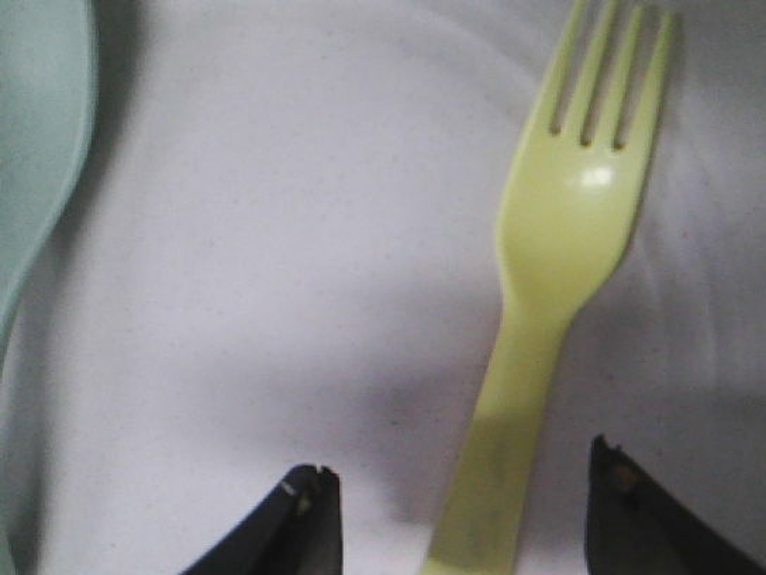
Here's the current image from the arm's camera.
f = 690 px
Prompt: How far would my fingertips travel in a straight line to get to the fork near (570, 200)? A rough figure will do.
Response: 0.06 m away.

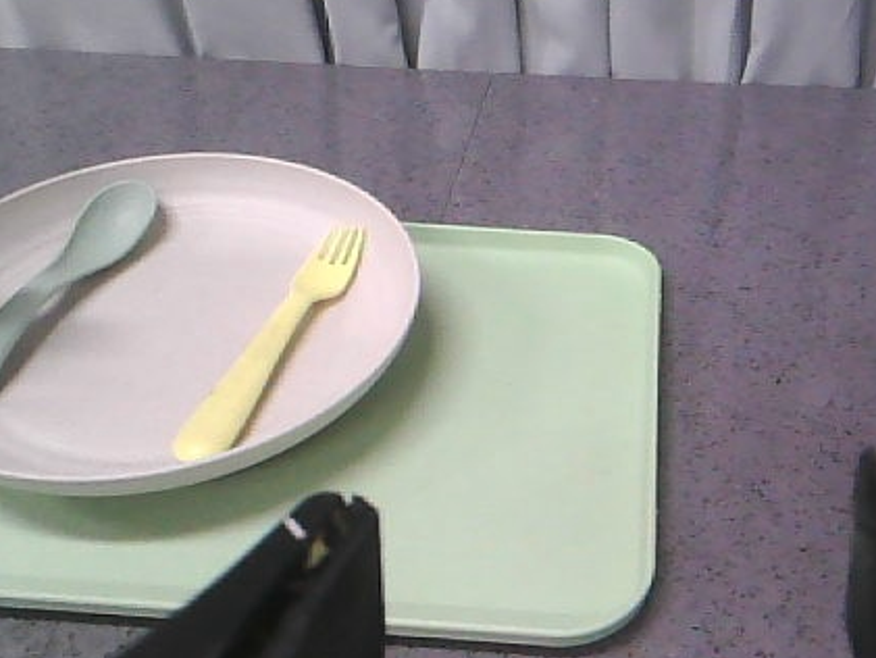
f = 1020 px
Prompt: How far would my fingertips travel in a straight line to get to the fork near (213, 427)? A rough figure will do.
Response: 0.37 m away.

